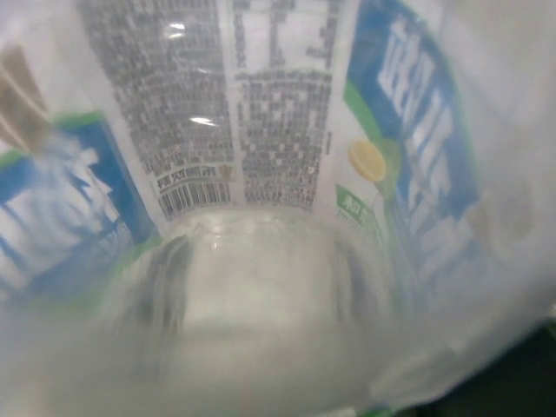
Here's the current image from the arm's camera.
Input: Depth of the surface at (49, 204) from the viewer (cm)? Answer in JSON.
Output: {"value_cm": 20.3}
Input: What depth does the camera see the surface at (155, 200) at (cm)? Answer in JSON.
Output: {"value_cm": 23.1}
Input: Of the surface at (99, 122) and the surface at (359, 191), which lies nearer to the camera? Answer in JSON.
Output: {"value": "surface at (99, 122)"}
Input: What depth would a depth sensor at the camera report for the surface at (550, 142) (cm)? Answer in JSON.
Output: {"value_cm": 21.6}
